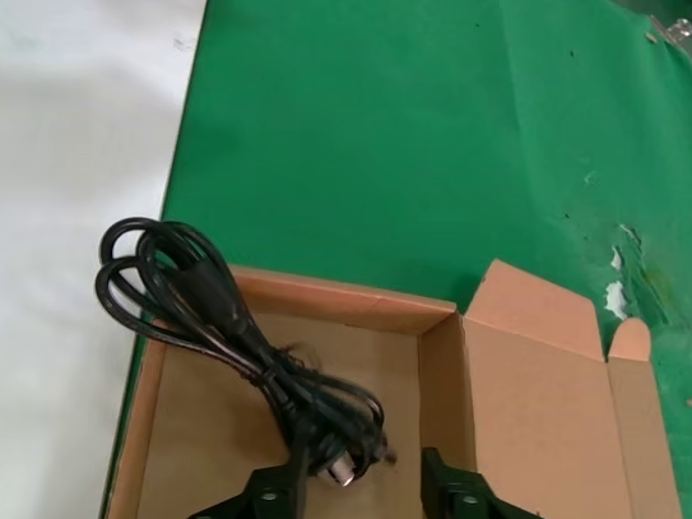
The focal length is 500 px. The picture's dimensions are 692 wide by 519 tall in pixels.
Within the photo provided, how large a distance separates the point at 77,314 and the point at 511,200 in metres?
0.35

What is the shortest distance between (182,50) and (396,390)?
30.1cm

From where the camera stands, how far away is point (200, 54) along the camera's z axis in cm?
39.1

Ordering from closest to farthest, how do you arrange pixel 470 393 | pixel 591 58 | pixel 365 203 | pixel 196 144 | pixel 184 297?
1. pixel 184 297
2. pixel 470 393
3. pixel 196 144
4. pixel 365 203
5. pixel 591 58

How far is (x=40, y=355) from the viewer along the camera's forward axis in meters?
0.27

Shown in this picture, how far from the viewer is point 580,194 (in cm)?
48.1

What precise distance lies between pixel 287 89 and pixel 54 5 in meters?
0.17

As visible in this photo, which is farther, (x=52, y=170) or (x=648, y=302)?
(x=648, y=302)

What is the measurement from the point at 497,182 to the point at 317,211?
0.18 metres

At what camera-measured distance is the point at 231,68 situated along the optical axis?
1.297 feet

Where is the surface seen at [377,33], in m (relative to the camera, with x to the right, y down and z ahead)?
(0.029, -0.209, 0.469)

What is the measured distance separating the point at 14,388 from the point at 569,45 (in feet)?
2.02

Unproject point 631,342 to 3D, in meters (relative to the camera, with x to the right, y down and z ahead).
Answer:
(0.244, 0.071, 0.425)

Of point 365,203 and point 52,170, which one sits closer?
point 52,170

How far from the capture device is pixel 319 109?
410mm

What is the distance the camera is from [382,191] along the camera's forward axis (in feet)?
1.31

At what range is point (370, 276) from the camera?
36.6cm

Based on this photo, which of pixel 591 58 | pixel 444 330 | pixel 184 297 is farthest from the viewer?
pixel 591 58

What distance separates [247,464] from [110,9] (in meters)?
0.34

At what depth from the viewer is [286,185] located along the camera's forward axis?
37.1 cm

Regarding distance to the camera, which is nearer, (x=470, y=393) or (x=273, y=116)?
(x=470, y=393)

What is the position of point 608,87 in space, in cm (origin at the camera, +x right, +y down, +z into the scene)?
(29.5, -19.3, 56.7)

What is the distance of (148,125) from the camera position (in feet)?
1.15
